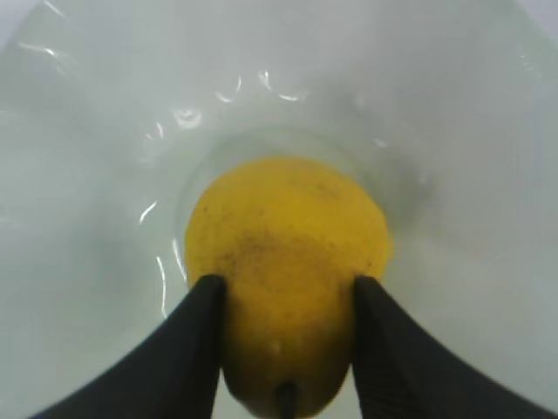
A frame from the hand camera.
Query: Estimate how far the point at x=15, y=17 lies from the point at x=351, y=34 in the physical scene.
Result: roughly 15.2 cm
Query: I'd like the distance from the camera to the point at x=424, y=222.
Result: roughly 18.1 cm
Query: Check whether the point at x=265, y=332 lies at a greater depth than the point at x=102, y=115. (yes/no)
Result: no
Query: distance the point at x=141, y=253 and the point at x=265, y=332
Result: roughly 10.1 cm
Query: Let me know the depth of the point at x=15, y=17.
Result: roughly 19.6 cm
